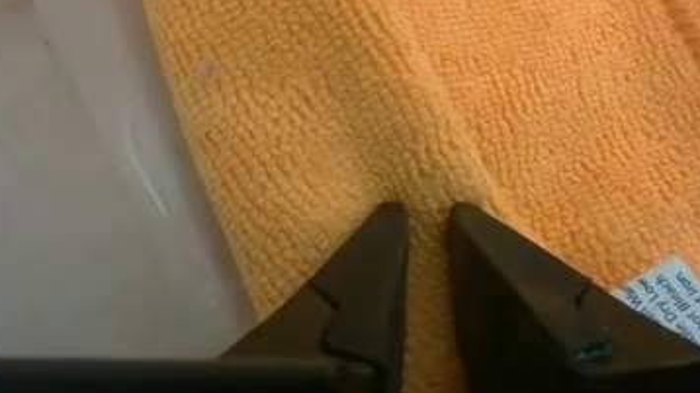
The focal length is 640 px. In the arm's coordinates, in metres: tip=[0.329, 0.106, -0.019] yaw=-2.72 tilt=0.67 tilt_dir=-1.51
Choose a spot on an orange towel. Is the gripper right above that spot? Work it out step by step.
Orange towel: at (421, 184)
Spot straight below the gripper: (419, 228)
Offset right in the image ≈ -0.004 m
Offset up in the image ≈ 0.006 m
Image right, in the arm's axes = (cos(yaw), sin(yaw)) = (cos(-2.72), sin(-2.72)) = (-0.912, -0.409)
Image up, in the arm's axes = (-sin(yaw), cos(yaw)) = (0.409, -0.912)
Move = offset right × image right + offset up × image up = -0.004 × (-0.912, -0.409) + 0.006 × (0.409, -0.912) = (0.006, -0.004) m
Goal = tip + move = (0.329, 0.106) + (0.006, -0.004) = (0.335, 0.102) m
Length of the move = √(0.006² + (-0.004)²) = 0.007 m
Lined up (within 0.02 m)? 0.007 < 0.02, so yes
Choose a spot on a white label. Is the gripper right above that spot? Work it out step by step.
White label: at (691, 307)
Spot straight below the gripper: (419, 228)
Offset right in the image ≈ 0.052 m
Offset up in the image ≈ -0.013 m
Image right, in the arm's axes = (cos(yaw), sin(yaw)) = (cos(-2.72), sin(-2.72)) = (-0.912, -0.409)
Image up, in the arm's axes = (-sin(yaw), cos(yaw)) = (0.409, -0.912)
Move = offset right × image right + offset up × image up = 0.052 × (-0.912, -0.409) + (-0.013) × (0.409, -0.912) = (-0.053, -0.009) m
Goal = tip + move = (0.329, 0.106) + (-0.053, -0.009) = (0.276, 0.097) m
Length of the move = √((-0.053)² + (-0.009)²) = 0.054 m
Lined up (within 0.02 m)? 0.054 ≥ 0.02, so no
